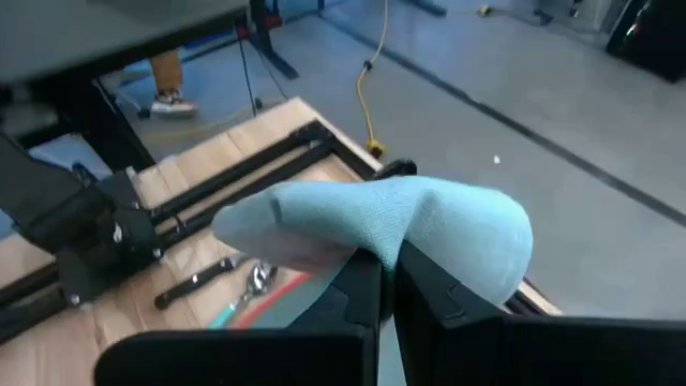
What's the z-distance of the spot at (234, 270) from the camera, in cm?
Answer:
Roughly 47.7 cm.
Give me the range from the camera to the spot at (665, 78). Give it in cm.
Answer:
Roughly 210.0 cm.
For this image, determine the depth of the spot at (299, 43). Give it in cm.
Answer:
Roughly 265.5 cm.
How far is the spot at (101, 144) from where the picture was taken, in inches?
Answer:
Roughly 28.5 in.
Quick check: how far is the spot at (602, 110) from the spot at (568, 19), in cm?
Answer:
Roughly 106.2 cm.
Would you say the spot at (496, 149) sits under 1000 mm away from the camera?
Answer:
No.
